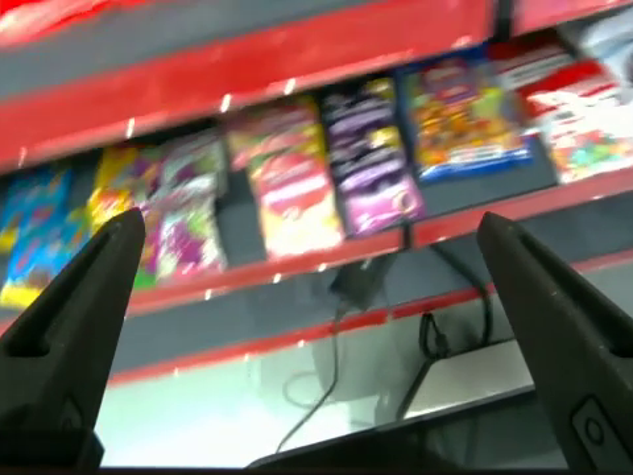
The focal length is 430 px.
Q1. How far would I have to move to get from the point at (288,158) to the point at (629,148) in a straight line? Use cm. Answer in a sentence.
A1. The direct distance between the point at (288,158) and the point at (629,148) works out to 50.6 cm.

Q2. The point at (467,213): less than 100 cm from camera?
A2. yes

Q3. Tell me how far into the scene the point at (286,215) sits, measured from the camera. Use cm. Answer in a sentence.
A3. Measured from the camera, the point at (286,215) is 65.4 cm away.

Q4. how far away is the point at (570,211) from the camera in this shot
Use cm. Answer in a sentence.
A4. Seen from the camera, the point at (570,211) lies at a depth of 107.1 cm.

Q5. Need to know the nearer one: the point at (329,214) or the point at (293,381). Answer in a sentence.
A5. Of the point at (329,214) and the point at (293,381), nearest the camera position is the point at (329,214).

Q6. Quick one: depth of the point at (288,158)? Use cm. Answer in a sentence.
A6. The distance between the lens and the point at (288,158) is 66.0 cm.

